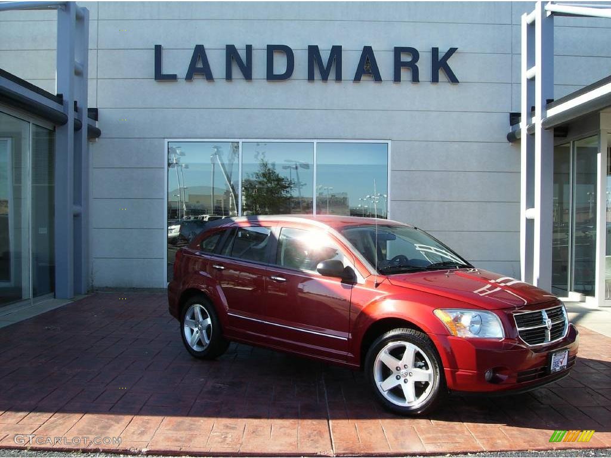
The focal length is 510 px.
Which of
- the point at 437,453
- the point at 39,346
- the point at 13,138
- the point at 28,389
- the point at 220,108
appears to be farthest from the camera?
the point at 220,108

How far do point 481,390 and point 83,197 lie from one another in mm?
8481

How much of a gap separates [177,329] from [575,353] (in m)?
5.01

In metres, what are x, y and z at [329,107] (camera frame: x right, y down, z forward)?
(0.48, -2.42, 10.26)

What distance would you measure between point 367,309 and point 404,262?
819 mm

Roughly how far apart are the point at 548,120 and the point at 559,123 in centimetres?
18

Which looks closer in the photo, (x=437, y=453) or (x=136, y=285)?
(x=437, y=453)

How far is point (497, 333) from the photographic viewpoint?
3.89 metres

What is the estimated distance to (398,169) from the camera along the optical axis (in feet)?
33.7

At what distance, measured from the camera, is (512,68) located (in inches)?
406

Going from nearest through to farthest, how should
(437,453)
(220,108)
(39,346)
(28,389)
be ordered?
1. (437,453)
2. (28,389)
3. (39,346)
4. (220,108)

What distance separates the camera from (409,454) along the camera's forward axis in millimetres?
3584

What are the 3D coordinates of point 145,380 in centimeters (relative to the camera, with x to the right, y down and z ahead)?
(-157, 149, 505)

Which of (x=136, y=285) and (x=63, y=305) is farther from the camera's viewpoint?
(x=136, y=285)

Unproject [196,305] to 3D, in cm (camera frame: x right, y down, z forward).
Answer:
(-123, 86, 579)

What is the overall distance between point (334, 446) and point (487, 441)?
112 centimetres

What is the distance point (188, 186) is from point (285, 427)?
7176 mm

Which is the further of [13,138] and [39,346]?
[13,138]

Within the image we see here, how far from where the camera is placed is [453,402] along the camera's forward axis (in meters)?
4.50

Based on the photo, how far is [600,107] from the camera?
23.5 ft

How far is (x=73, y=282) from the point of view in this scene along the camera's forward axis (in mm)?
9562

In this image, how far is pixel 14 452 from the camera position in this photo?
360 cm

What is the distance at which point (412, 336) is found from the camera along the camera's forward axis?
405cm
